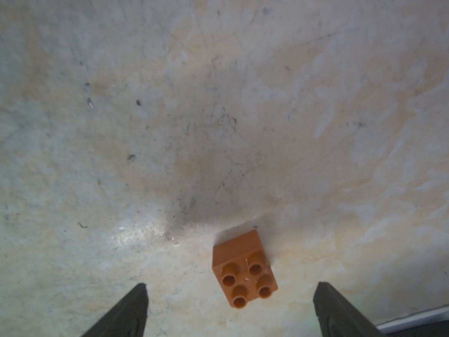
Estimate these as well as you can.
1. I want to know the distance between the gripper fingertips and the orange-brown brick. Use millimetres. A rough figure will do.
15 millimeters.
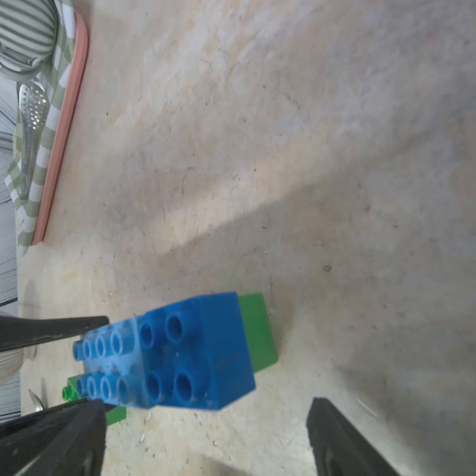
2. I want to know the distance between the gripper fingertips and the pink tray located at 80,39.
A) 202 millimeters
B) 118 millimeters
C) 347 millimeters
C)
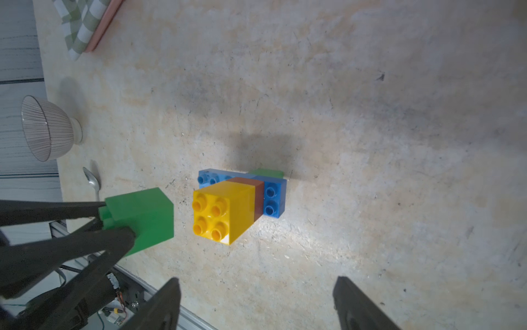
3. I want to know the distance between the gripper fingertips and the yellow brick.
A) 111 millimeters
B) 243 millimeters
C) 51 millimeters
C)
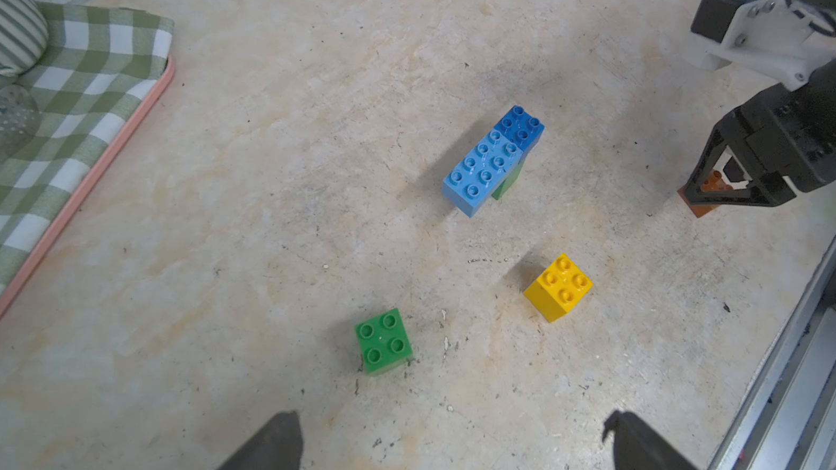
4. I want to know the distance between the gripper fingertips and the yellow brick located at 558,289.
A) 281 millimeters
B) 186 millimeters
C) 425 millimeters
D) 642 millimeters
B)
